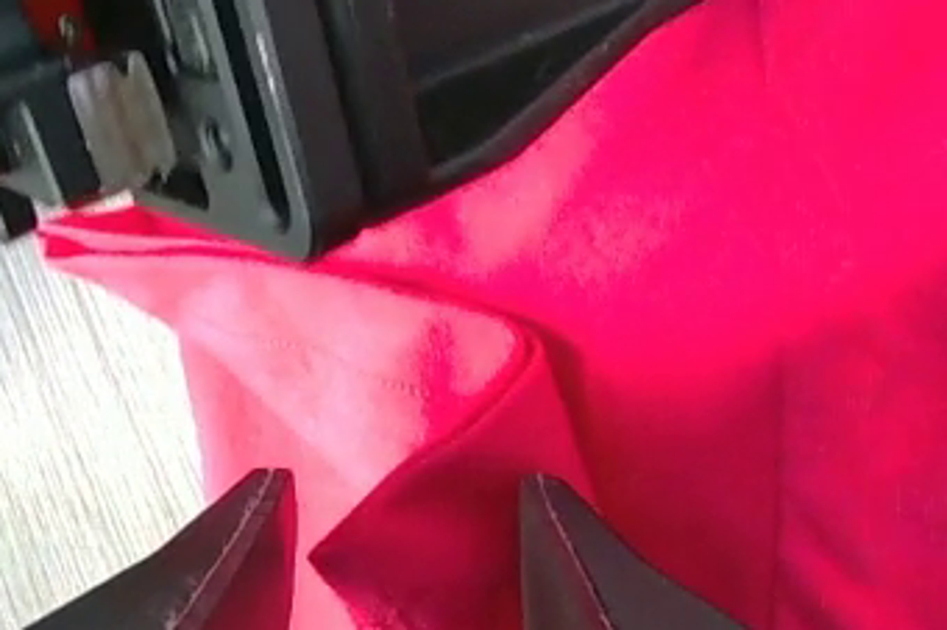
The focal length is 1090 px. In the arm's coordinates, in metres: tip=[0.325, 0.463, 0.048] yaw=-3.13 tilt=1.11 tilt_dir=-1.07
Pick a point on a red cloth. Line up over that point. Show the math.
Red cloth: pixel (898, 294)
Where the gripper would land: (401, 492)
Gap right in the image: about 0.058 m
Gap up in the image: about 0.025 m
Image right, in the arm's axes = (cos(yaw), sin(yaw)) = (cos(-3.13), sin(-3.13)) = (-1.000, -0.012)
Image up, in the arm's axes = (-sin(yaw), cos(yaw)) = (0.012, -1.000)
Move = gap right * image right + gap up * image up = 0.058 * (-1.000, -0.012) + 0.025 * (0.012, -1.000) = (-0.058, -0.026) m
Goal = tip + move = (0.325, 0.463) + (-0.058, -0.026) = (0.267, 0.437) m
Distance to move = sqrt((-0.058)^2 + (-0.026)^2) = 0.064 m
Lined up already (within 0.02 m)? 0.064 >= 0.02, so no
